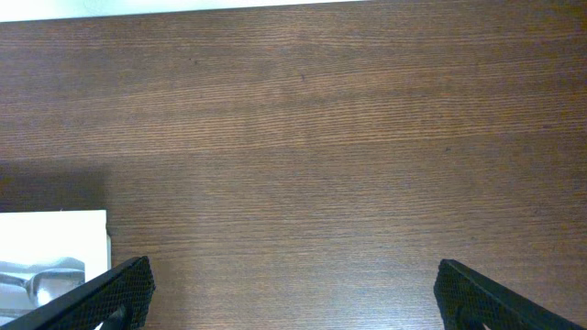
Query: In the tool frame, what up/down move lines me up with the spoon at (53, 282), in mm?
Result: The up/down move of the end effector in its own frame that lines it up with the spoon at (53, 282) is 149 millimetres down.
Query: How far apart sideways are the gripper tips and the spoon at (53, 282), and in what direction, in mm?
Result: For the spoon at (53, 282): 227 millimetres to the left.
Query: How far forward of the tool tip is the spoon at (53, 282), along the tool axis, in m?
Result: Approx. 0.13 metres.
